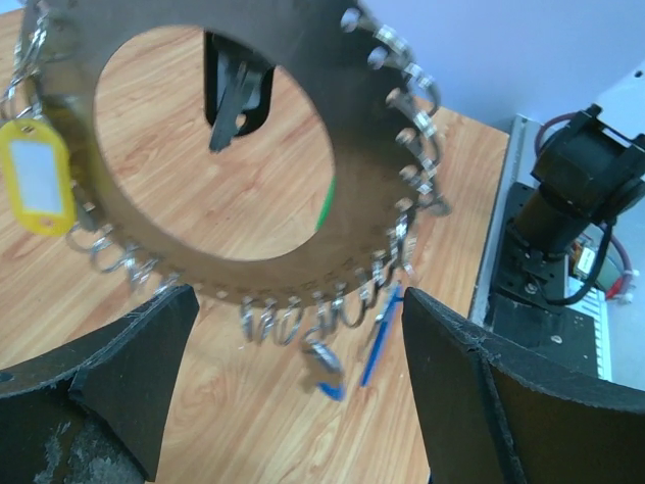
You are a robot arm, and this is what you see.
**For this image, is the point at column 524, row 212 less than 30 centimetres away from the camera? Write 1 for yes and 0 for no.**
0

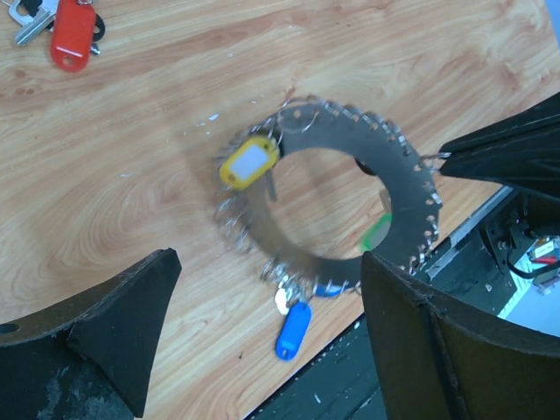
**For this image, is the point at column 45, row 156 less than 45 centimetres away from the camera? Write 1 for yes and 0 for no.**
1

